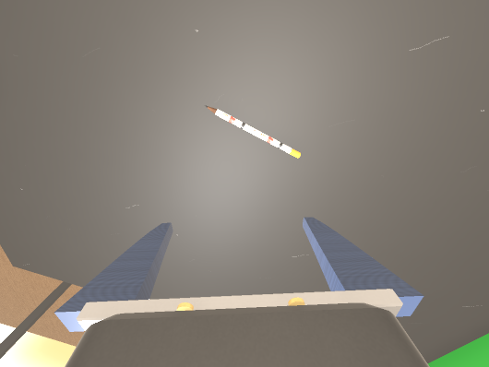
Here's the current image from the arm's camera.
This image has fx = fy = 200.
Query: Work out how the tool tip must move in its own frame to touch the pencil at (255, 132). (Unit: metres) Use signs: + is right and down and forward.
Result: (0.028, -0.009, 0.187)
Query: Work out how the tool tip must move in its own frame to touch the surface at (192, 79). (Unit: metres) Positive means right and down and forward.
Result: (-0.054, -0.071, 0.209)
Query: Work out how the tool tip must move in its own frame to touch the surface at (396, 65). (Unit: metres) Count right and down and forward as positive.
Result: (0.178, -0.085, 0.164)
Query: Work out how the tool tip must move in its own frame to touch the surface at (99, 66). (Unit: metres) Use signs: + is right and down and forward.
Result: (-0.181, -0.086, 0.234)
